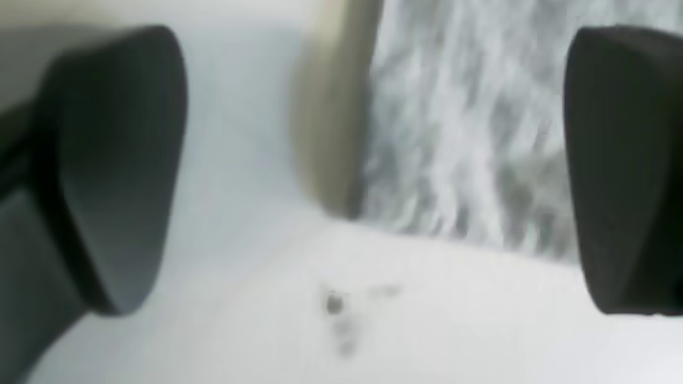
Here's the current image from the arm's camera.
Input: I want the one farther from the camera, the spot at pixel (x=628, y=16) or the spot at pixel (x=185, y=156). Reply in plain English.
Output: Between the spot at pixel (x=628, y=16) and the spot at pixel (x=185, y=156), the one lying at greater depth is the spot at pixel (x=628, y=16).
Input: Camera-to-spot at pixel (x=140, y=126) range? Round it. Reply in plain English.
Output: The photo places the spot at pixel (x=140, y=126) at a depth of 7 cm.
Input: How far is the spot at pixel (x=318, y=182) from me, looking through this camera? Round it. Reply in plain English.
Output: Measured from the camera, the spot at pixel (x=318, y=182) is 9 cm away.
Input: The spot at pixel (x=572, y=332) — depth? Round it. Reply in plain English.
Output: From the look of it, the spot at pixel (x=572, y=332) is 12 cm from the camera.
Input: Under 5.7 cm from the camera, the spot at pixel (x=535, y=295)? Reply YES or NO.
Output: NO
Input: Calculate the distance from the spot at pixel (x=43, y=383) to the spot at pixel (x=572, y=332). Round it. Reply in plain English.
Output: As the crow flies, the spot at pixel (x=43, y=383) to the spot at pixel (x=572, y=332) is 8 cm.
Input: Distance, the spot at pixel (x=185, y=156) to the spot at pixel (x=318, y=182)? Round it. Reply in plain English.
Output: In the real scene, the spot at pixel (x=185, y=156) and the spot at pixel (x=318, y=182) are separated by 2 cm, point to point.
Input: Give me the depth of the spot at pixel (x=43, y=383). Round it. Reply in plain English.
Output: The photo places the spot at pixel (x=43, y=383) at a depth of 8 cm.
